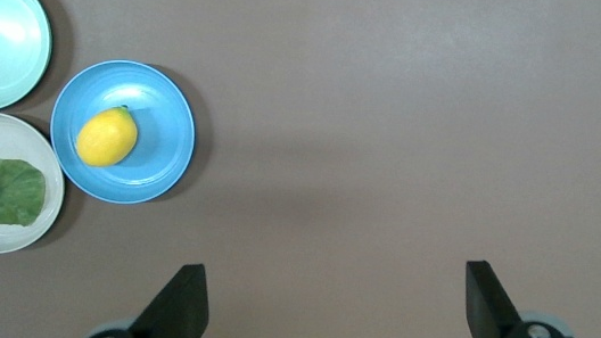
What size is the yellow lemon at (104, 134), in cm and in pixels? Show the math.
Actual size: about 6.8 cm
Endpoints: (94, 115), (118, 161)
Apparent size = sqrt((118 - 94)^2 + (161 - 115)^2) = 52 px
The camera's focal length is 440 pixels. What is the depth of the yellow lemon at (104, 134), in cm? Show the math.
Depth = focal length * actual size / apparent size = 440 * 6.8 / 52 = 57.5 cm
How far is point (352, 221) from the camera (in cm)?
63.5
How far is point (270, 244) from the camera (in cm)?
63.9
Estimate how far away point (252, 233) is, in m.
0.64
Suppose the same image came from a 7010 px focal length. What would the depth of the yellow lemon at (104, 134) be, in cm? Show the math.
Depth = focal length * actual size / apparent size = 7010 * 6.8 / 52 = 916.7 cm
